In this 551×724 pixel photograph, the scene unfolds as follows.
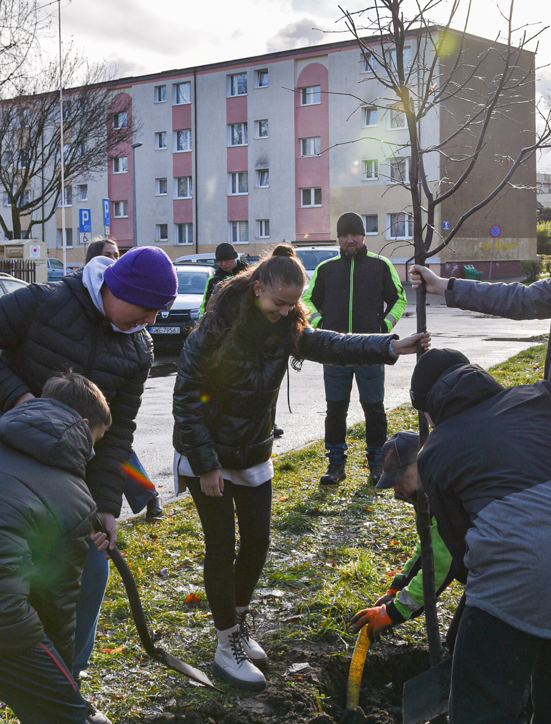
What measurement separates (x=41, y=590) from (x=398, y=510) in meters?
4.38

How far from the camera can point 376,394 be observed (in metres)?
7.47

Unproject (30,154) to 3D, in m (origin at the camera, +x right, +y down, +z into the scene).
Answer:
(-9.16, -7.76, 33.38)

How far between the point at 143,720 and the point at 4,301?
1729 mm

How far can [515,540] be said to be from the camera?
91.7 inches

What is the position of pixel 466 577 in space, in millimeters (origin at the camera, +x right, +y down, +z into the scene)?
(569, 643, 2699)

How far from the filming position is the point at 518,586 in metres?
2.32

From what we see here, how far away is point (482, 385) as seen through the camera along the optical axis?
252cm

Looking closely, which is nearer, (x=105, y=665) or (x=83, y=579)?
(x=83, y=579)

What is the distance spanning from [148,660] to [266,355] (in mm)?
1533

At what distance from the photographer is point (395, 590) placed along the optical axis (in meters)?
4.11

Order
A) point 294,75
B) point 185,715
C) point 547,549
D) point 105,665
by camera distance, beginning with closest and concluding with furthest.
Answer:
point 547,549, point 185,715, point 105,665, point 294,75

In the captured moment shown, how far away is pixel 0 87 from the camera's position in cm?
3035

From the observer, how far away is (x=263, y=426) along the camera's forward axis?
3843mm

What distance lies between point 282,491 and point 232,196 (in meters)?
41.5

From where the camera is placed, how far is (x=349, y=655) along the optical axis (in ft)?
13.5

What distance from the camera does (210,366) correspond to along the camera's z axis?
3752 mm

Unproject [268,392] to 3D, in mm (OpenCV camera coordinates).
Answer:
(-29, 129, 3835)

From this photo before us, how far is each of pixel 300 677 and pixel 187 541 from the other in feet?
6.88

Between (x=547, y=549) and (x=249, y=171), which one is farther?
(x=249, y=171)

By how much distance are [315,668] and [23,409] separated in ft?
7.10

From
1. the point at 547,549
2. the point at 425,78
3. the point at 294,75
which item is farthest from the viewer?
the point at 294,75

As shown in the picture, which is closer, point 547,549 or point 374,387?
point 547,549
